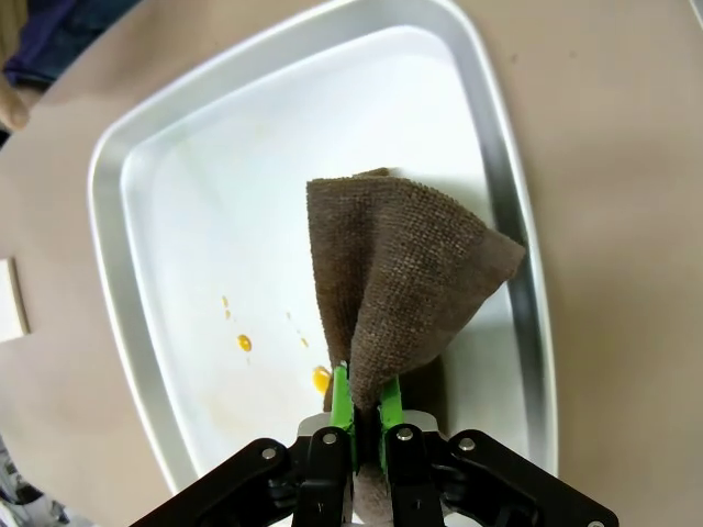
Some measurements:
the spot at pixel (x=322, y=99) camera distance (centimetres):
22
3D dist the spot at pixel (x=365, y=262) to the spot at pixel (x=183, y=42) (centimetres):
25
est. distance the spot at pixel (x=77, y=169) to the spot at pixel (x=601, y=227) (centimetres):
42
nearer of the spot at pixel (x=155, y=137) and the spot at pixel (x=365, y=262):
spot at pixel (x=365, y=262)
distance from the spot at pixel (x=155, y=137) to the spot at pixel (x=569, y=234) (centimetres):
28
